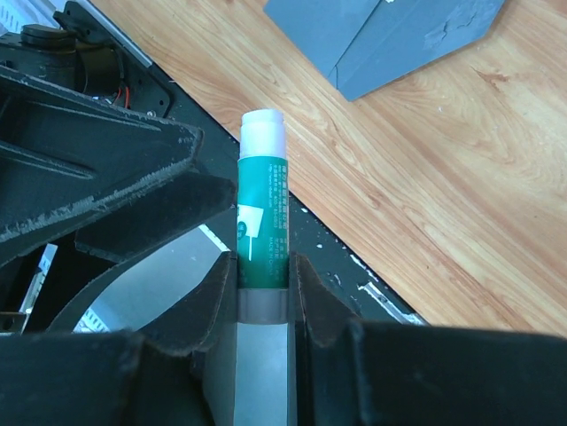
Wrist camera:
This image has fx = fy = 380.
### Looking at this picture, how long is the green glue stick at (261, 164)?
About 76 mm.

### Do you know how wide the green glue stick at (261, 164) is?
18 mm wide.

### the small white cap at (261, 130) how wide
I'd put it at 16 mm.

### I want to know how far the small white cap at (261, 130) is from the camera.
Roughly 141 mm from the viewpoint.

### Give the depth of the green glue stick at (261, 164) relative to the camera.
The camera is 138 mm from the green glue stick at (261, 164).

